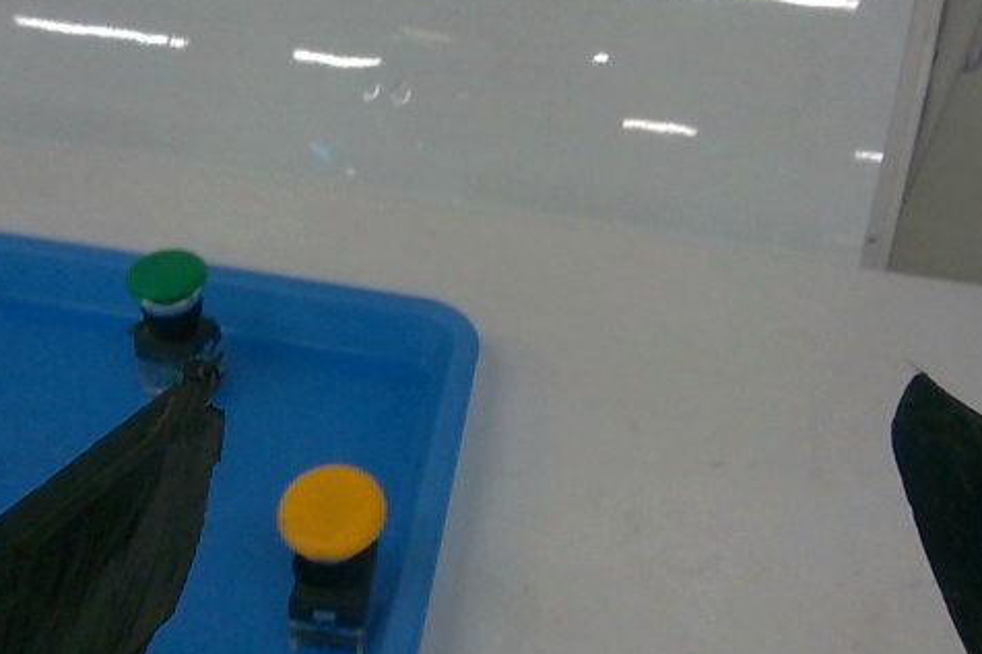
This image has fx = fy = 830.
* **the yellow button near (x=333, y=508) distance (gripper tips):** 8.7 inches
